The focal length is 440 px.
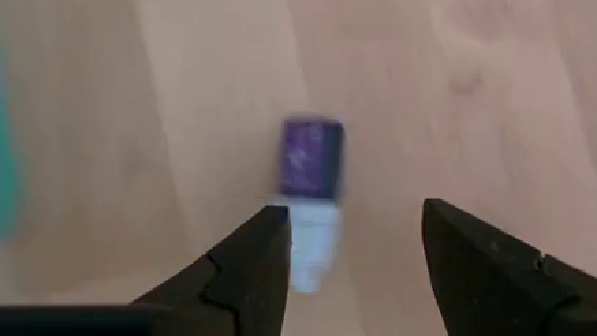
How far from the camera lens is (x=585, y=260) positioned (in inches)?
5.77

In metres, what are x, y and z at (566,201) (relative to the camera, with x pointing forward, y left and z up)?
(0.148, -0.092, -0.012)

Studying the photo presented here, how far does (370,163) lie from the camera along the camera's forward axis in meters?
0.14

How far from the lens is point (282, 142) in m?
0.14

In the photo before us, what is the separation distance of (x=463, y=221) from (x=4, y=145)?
0.13 meters

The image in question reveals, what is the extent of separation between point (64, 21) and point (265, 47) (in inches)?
2.43

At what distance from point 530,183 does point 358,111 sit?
0.06 metres

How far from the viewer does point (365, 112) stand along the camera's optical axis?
0.469ft

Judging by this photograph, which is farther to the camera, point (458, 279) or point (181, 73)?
point (181, 73)

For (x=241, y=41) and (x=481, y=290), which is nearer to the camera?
(x=481, y=290)

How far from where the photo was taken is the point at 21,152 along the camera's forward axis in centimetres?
12.9

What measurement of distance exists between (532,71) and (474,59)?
0.88 inches

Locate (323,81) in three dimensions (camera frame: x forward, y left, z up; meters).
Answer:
(0.142, -0.008, 0.028)

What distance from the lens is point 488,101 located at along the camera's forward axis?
5.85 inches

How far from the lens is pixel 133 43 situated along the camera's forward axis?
136 mm

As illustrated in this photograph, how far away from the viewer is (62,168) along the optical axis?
13.0cm
